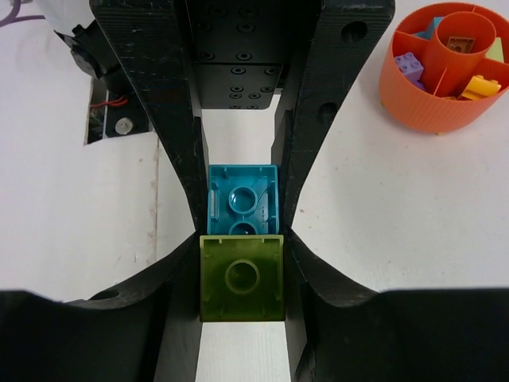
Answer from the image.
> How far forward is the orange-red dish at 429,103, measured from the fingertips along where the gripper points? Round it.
0.24m
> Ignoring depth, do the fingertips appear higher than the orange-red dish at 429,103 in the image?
no
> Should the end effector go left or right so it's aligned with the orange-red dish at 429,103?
right
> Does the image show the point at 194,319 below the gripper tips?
yes
